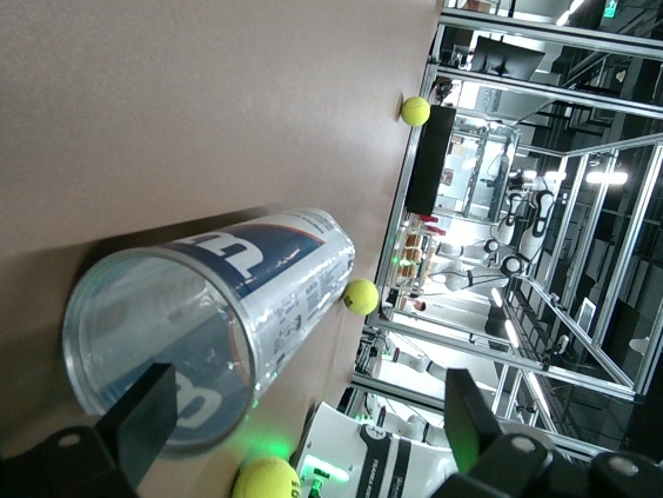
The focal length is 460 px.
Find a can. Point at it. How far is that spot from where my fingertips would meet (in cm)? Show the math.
Where the fingertips would meet: pixel (311, 393), depth ≈ 16.4 cm
Can: pixel (186, 297), depth ≈ 20.5 cm
Forward = object depth - fingertip depth = 20.5 - 16.4 = 4.1 cm
Right of the fingertips ≈ -5.9 cm
Down from the fingertips ≈ -2.8 cm
Total distance = √(forward² + right² + down²) = √(4.1² + (-5.9)² + (-2.8)²) = 7.7 cm
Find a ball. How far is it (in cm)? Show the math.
Position in the image: (361, 292)
Edges: (361, 279), (361, 314)
Apparent size = 314 - 279 = 35 px
True size ≈ 6.7 cm
Distance = focal length × true size / apparent size = 460 × 6.7 / 35 = 88.1 cm
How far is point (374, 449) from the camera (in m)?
0.779
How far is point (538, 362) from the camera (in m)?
1.988
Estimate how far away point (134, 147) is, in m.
0.178
